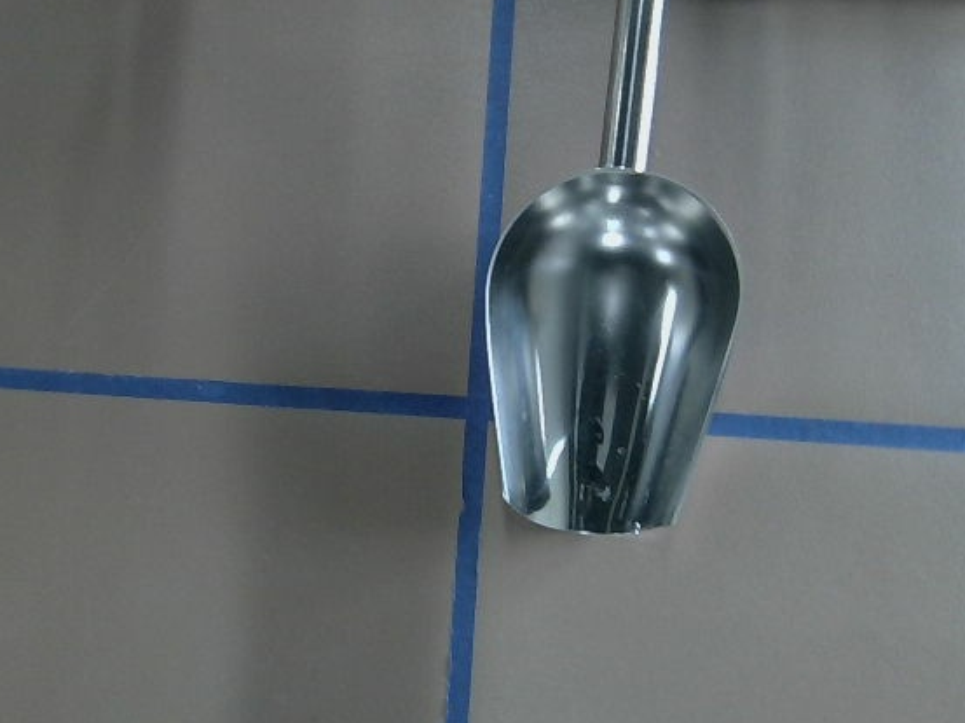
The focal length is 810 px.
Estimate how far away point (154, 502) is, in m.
0.366
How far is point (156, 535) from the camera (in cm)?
36.5
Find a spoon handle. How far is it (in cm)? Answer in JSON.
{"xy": [634, 58], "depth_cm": 30.4}
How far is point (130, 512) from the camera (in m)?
0.367
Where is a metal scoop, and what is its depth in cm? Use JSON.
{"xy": [615, 285], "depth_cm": 31.4}
